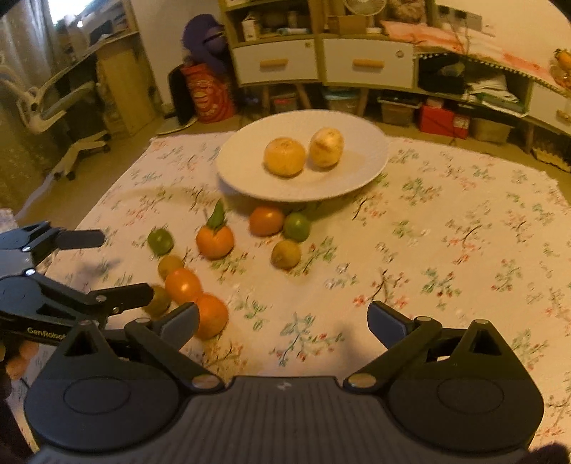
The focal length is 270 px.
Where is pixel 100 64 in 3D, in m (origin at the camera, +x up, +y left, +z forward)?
(1.096, 1.125, 1.050)

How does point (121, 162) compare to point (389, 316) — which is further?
point (121, 162)

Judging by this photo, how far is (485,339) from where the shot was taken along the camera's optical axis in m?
0.07

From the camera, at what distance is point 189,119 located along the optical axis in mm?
1332

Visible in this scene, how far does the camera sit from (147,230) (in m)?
0.31

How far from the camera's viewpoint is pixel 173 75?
107.7cm

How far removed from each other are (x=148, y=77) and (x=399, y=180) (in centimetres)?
194.9

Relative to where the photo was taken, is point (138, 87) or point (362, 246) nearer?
point (362, 246)

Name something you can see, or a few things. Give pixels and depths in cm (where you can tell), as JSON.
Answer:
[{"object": "leafed tangerine", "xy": [215, 241], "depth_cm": 24.7}, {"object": "floral cloth", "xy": [445, 250], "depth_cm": 22.2}, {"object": "white plate", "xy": [242, 167], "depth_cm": 31.7}, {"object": "office chair", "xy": [60, 104]}]

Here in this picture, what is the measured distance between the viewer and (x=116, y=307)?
15.2 centimetres

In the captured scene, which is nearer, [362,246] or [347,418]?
[347,418]

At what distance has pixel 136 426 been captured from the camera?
3.7cm

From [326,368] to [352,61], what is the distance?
3.521 feet

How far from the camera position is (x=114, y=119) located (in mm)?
1413

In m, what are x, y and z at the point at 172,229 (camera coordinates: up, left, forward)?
(0.016, 0.136, 0.305)

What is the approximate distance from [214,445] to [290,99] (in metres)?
1.28

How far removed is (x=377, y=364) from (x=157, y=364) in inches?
2.39

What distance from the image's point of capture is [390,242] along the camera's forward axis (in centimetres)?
24.0
